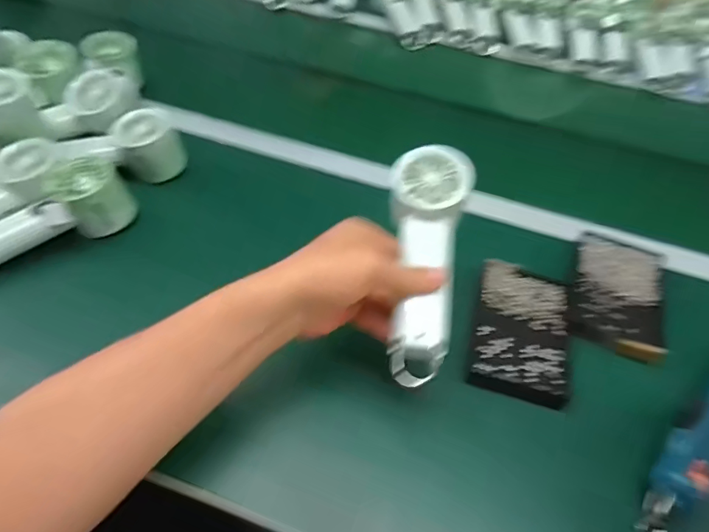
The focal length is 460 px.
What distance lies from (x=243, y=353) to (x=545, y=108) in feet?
3.944

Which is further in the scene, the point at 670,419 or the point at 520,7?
the point at 520,7

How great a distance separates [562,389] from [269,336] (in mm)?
267

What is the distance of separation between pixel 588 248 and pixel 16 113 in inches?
25.98

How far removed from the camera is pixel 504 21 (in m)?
0.894

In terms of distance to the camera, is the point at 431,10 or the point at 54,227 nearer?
the point at 54,227

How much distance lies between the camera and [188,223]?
64.2cm

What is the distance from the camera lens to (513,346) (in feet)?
1.446

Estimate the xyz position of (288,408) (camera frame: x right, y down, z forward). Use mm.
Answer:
(-61, 130, 423)

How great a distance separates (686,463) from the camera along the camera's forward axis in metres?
0.359

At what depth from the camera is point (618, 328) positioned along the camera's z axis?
46.3 centimetres

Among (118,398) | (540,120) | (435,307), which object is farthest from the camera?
(540,120)

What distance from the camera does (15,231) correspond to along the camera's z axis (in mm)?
452

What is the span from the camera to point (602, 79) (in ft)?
2.823

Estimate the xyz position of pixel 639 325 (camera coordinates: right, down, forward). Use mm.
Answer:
(288, 61, 466)

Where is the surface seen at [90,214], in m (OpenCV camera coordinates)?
(-0.267, -0.052, 0.467)

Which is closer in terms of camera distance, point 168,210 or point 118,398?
point 118,398

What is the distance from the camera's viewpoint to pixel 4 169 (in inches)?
19.01

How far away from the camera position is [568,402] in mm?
413

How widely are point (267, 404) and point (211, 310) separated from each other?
14.2 centimetres

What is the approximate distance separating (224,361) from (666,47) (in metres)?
0.985

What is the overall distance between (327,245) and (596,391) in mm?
280

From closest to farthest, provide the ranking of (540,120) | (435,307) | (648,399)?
(435,307)
(648,399)
(540,120)
